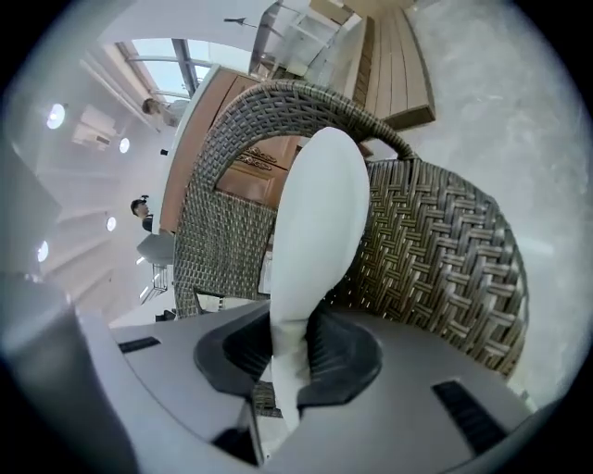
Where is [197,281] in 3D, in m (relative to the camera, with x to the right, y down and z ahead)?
(-0.259, 0.124, 0.318)

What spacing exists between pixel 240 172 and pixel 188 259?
287 mm

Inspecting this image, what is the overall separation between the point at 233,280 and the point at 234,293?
0.128 feet

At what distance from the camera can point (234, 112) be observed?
0.17 metres

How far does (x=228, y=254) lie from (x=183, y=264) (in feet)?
0.43

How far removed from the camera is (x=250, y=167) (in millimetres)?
393

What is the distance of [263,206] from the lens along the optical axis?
345 mm

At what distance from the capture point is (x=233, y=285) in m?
0.34

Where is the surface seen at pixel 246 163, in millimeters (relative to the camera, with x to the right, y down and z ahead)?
(-150, -220, 386)

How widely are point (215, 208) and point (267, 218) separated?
0.13 meters

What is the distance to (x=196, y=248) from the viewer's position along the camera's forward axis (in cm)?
32.2

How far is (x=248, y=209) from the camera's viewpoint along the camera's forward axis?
0.34 m

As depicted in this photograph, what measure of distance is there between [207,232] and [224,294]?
172 millimetres

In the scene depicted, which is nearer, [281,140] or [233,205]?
[233,205]

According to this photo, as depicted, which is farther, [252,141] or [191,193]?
[191,193]

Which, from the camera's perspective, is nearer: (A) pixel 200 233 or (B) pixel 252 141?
(B) pixel 252 141

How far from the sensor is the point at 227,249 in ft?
1.12

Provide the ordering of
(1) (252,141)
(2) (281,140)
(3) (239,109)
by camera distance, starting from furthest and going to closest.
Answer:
(2) (281,140)
(1) (252,141)
(3) (239,109)

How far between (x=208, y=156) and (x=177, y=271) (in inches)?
12.07

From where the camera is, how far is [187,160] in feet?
1.09

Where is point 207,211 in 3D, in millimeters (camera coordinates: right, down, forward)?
(-221, -60, 314)

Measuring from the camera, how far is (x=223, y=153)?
23.9 centimetres

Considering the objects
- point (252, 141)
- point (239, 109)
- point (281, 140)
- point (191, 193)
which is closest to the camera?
point (239, 109)
